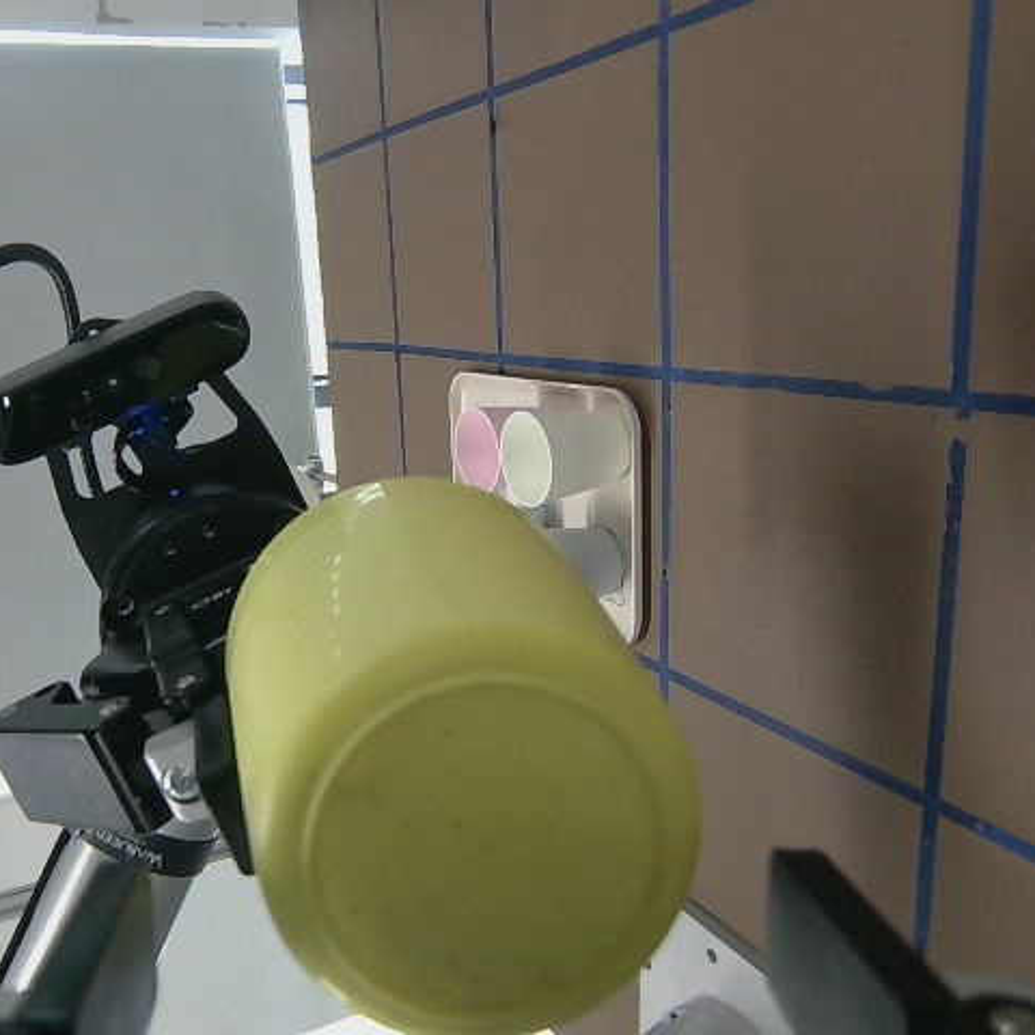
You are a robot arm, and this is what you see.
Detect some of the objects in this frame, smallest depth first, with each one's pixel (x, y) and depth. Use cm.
- white cup: [546, 456], 76.1 cm
- white cup: [596, 555], 81.8 cm
- white tray: [615, 507], 82.8 cm

